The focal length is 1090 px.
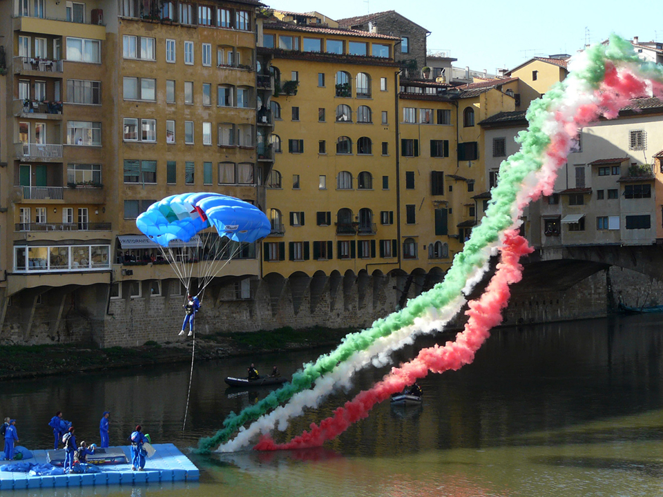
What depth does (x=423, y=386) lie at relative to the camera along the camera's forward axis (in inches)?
2862

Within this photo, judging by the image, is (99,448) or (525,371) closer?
(99,448)

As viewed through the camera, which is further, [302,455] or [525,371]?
[525,371]

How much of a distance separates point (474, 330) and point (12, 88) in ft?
136

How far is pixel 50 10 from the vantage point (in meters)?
78.7

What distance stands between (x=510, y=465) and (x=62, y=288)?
131 feet

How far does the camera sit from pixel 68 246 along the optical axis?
77467 mm

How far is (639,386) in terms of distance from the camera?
72.8 m

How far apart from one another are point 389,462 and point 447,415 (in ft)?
40.2

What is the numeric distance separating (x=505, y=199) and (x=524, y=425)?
15.2 metres

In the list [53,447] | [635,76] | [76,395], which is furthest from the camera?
[76,395]

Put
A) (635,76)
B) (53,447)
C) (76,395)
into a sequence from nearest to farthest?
1. (635,76)
2. (53,447)
3. (76,395)

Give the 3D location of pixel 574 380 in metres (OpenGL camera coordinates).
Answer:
(16.97, -9.22, -75.94)

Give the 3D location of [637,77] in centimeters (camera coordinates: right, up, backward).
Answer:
(1306, 730, -4651)

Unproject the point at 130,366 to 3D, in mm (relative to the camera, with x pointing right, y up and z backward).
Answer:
(-14592, -8616, -79609)

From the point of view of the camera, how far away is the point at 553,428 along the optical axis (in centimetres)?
5962

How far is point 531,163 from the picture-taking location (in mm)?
50990

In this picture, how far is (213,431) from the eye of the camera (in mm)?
59077

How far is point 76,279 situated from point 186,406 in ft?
55.3

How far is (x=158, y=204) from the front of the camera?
56.4m

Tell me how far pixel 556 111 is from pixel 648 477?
17.0m

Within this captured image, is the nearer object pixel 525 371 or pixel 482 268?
pixel 482 268

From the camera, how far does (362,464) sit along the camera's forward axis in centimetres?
5127
